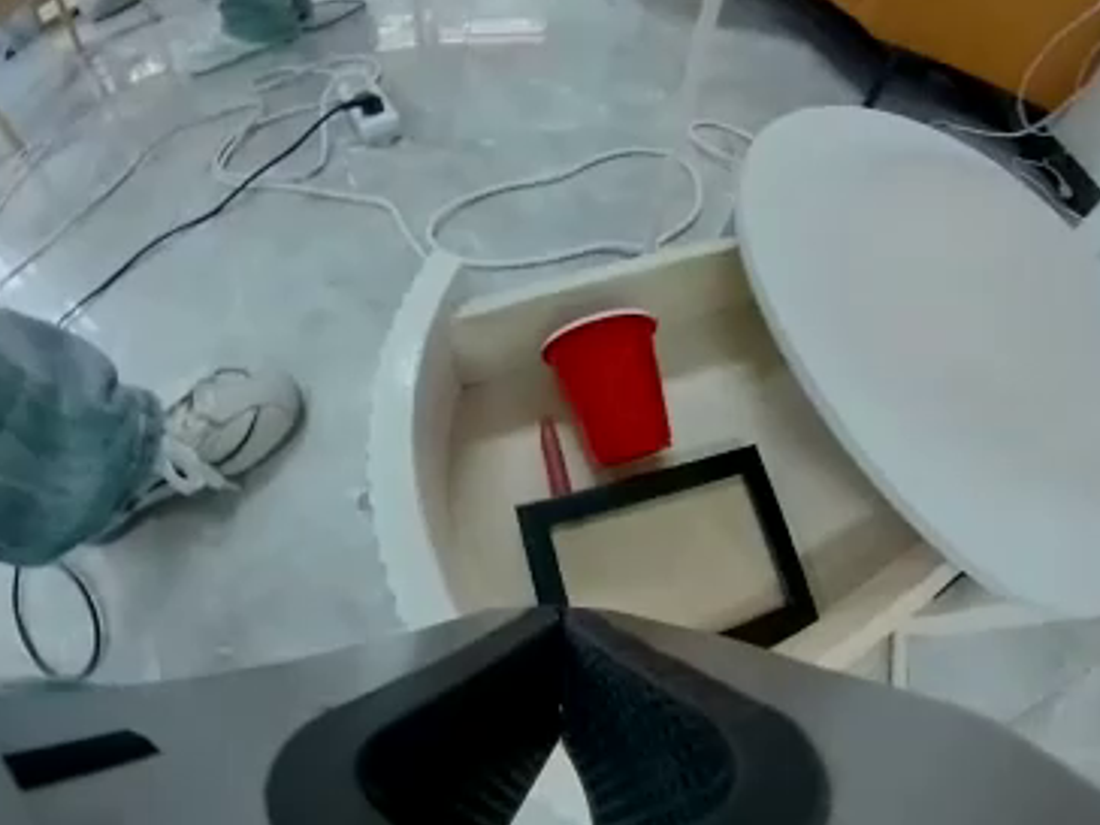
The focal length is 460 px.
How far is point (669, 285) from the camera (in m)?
0.29
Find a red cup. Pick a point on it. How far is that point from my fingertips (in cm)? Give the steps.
Where the fingertips would meet: at (534, 603), depth ≈ 10.7 cm
Red cup: at (611, 382), depth ≈ 26.4 cm
Forward = object depth - fingertip depth = 26.4 - 10.7 = 15.7 cm
Right of the fingertips ≈ 3.5 cm
Down from the fingertips ≈ -5.6 cm
Total distance = sqrt(forward^2 + right^2 + down^2) = sqrt(15.7^2 + 3.5^2 + (-5.6)^2) = 17.0 cm
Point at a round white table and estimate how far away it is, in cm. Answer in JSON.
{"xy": [950, 355], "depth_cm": 22.4}
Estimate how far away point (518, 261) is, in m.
0.49
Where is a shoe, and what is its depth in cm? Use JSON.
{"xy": [213, 427], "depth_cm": 32.5}
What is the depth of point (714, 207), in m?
0.55
